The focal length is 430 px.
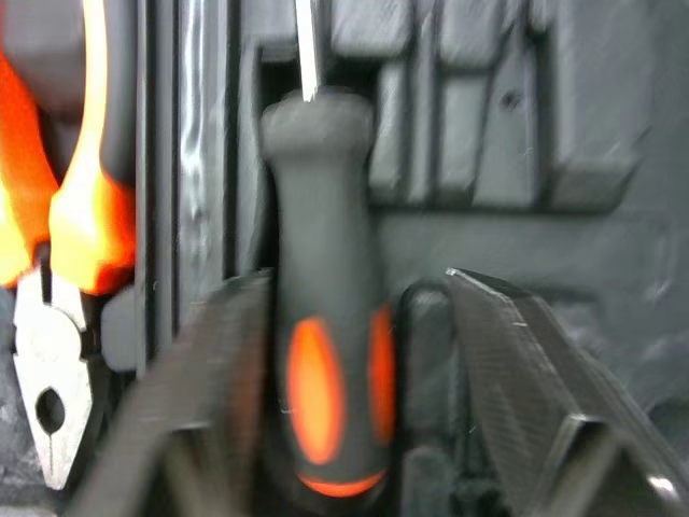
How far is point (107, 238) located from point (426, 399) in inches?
3.37

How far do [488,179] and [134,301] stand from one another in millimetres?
91

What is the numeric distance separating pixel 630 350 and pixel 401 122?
70 mm

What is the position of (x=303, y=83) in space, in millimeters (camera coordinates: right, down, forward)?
(-9, -39, 94)

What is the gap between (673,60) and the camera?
0.303 ft

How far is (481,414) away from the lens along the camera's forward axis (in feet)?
0.25

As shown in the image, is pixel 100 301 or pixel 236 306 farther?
pixel 100 301

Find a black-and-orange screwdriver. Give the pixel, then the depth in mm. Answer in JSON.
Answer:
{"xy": [323, 355], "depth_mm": 79}

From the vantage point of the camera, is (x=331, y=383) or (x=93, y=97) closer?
(x=331, y=383)

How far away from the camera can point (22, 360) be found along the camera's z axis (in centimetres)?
11.3

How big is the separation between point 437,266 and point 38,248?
0.341 feet

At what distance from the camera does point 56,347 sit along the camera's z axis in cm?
11.1

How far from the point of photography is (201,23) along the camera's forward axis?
94 millimetres

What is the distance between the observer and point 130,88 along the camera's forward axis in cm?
10.0

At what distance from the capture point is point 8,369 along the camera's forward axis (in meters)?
0.12

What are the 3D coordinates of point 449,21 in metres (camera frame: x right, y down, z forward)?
(0.023, -0.051, 0.090)

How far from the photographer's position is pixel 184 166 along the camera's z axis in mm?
96
